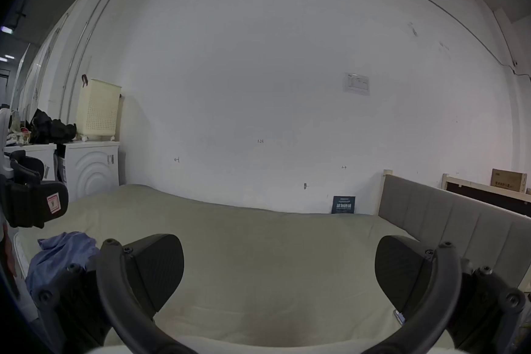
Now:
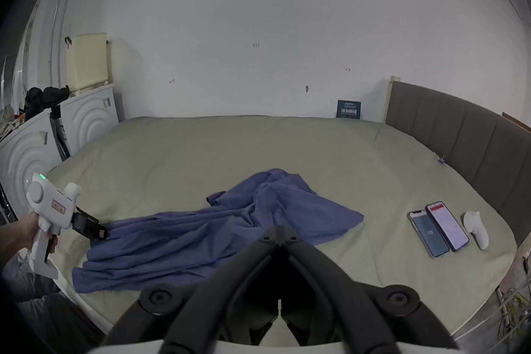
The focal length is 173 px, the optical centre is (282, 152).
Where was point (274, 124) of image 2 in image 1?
[274, 222]
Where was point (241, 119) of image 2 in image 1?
[241, 212]
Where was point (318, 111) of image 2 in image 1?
[314, 207]
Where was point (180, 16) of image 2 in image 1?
[193, 97]
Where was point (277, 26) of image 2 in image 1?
[282, 124]
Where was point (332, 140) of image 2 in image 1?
[329, 242]
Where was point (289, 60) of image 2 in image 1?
[291, 158]
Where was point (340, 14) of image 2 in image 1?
[339, 113]
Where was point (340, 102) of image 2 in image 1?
[335, 197]
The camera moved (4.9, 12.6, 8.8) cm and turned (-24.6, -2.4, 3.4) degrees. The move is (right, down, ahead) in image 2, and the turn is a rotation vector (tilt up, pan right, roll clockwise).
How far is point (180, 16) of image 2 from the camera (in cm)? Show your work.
Match in image 1: (193, 97)
Lens distortion: too large to triangulate
Estimated depth ~ 82.0 cm
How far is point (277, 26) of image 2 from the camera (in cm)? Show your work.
Match in image 1: (282, 124)
Lens distortion: too large to triangulate
Estimated depth ~ 90.0 cm
